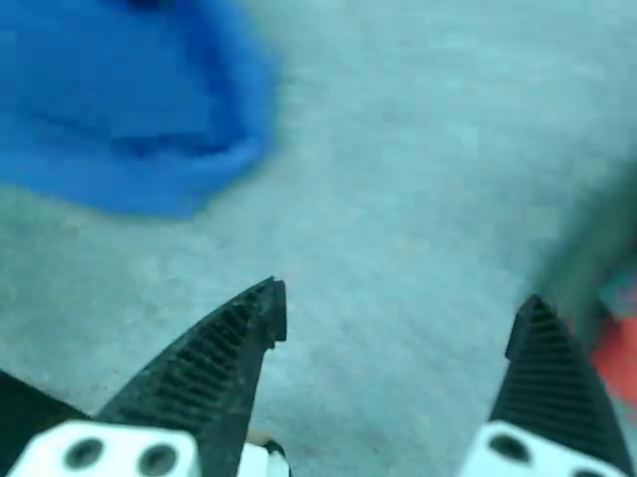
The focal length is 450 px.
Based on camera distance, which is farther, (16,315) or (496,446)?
(16,315)

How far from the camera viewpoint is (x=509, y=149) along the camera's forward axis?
0.21 metres

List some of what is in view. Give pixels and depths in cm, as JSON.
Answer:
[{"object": "blue shirt", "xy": [130, 110], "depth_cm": 20.0}]

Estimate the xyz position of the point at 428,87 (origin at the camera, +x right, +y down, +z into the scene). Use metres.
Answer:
(0.050, -0.063, 0.197)

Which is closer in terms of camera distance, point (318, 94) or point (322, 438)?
point (318, 94)

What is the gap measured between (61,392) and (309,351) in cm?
14.2

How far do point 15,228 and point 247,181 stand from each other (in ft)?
0.38

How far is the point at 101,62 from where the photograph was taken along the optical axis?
0.19 metres

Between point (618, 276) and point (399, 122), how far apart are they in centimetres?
11.9

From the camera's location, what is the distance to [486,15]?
0.19 meters

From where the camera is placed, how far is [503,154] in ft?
0.68

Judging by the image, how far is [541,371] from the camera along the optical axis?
92mm

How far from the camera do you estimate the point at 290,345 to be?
244 mm

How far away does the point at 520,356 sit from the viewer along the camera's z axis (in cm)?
9.7

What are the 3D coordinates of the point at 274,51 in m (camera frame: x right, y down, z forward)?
(-0.016, -0.077, 0.192)

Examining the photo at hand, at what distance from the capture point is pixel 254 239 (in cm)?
22.2

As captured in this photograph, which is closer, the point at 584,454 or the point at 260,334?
the point at 584,454

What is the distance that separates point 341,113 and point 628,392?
6.46 inches
